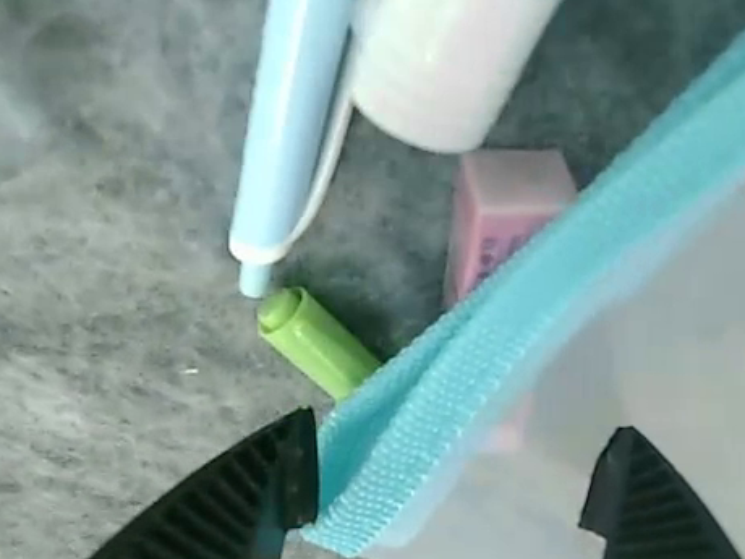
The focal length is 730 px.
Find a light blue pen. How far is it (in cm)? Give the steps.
Position in the image: (300, 94)
Endpoints: (251, 105), (349, 121)
Apparent size = √((349 − 251)² + (121 − 105)²) = 99 px
Physical size ≈ 1.4 cm
Depth = focal length × physical size ÷ apparent size = 730 × 1.4 ÷ 99 = 10.3 cm
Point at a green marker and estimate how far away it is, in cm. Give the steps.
Position in the image: (316, 344)
Endpoints: (267, 297), (358, 385)
Apparent size = √((358 − 267)² + (385 − 297)²) = 127 px
Physical size ≈ 2.3 cm
Depth = focal length × physical size ÷ apparent size = 730 × 2.3 ÷ 127 = 13.2 cm
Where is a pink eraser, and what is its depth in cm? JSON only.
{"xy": [507, 216], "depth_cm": 10.4}
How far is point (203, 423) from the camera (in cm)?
15.7
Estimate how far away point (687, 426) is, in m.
0.149
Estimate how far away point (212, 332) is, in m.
0.138
